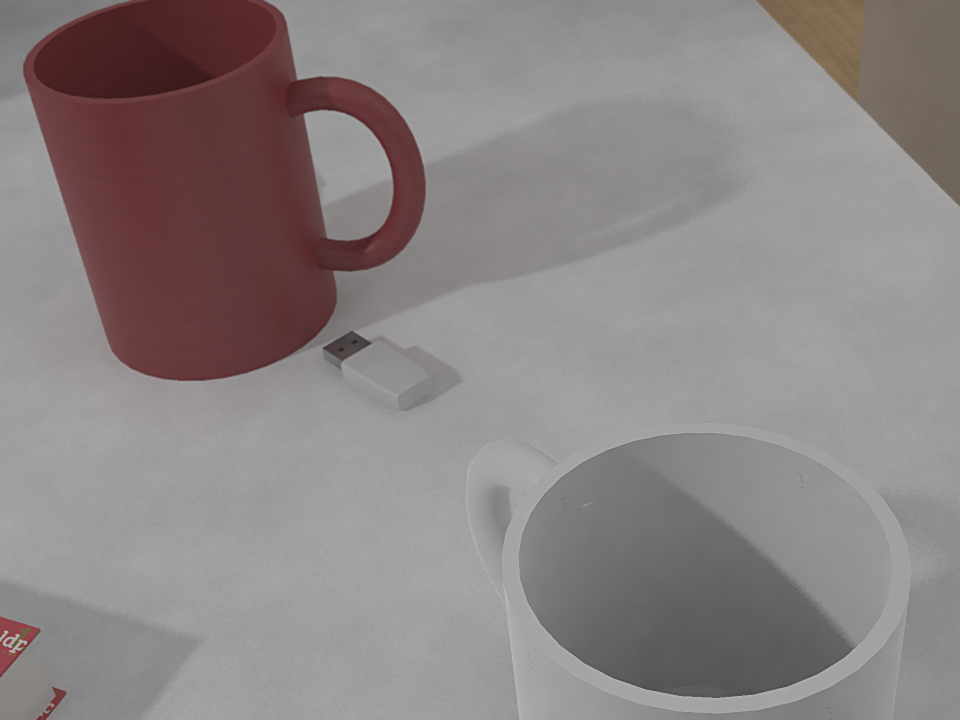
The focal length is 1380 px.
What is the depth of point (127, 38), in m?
0.432
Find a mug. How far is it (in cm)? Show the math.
Position in the image: (205, 181)
Endpoints: (70, 223), (403, 118)
Size in pixels = √((403 − 70)² + (223 − 118)²) = 349 px
Physical size ≈ 10.4 cm
Distance = focal length × physical size ÷ size in pixels = 1380 × 10.4 ÷ 349 = 41.1 cm
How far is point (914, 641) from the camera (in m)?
0.319
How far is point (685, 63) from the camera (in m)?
0.572
